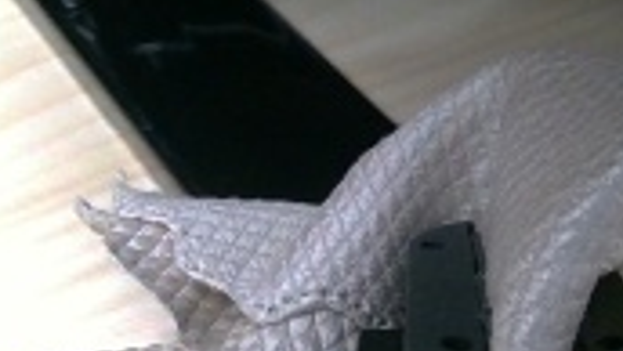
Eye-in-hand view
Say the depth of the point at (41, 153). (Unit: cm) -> 16.5 centimetres
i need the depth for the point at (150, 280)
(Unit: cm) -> 11.9 centimetres
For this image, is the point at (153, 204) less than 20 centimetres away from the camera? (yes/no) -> yes
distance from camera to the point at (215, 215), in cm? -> 11.9 centimetres
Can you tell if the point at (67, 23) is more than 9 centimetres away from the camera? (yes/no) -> yes
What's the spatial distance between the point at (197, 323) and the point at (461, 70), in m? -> 0.087 metres
